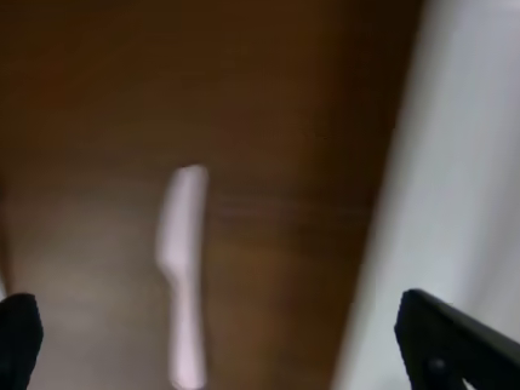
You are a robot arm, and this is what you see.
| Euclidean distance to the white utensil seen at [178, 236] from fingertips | 6.6 inches |
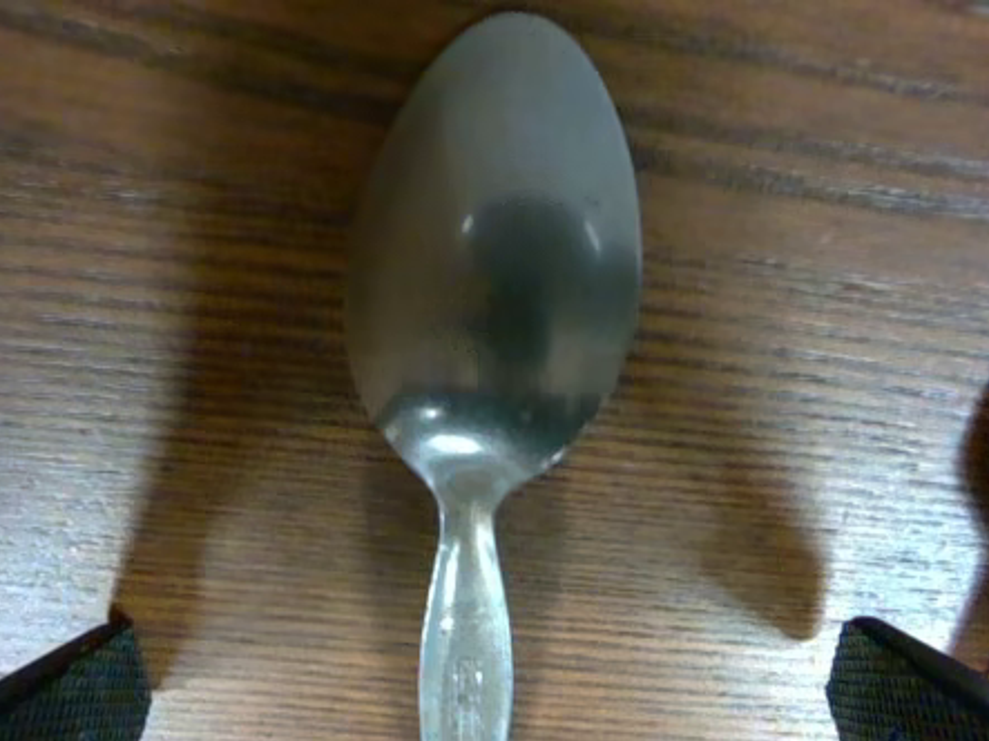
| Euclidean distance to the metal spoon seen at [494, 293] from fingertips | 2.1 inches |
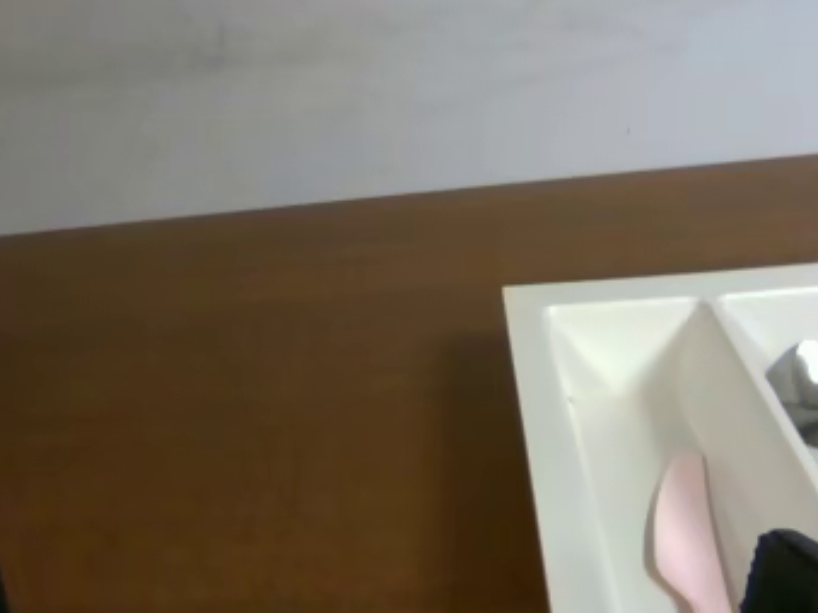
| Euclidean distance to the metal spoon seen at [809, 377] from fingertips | 12.7 inches |
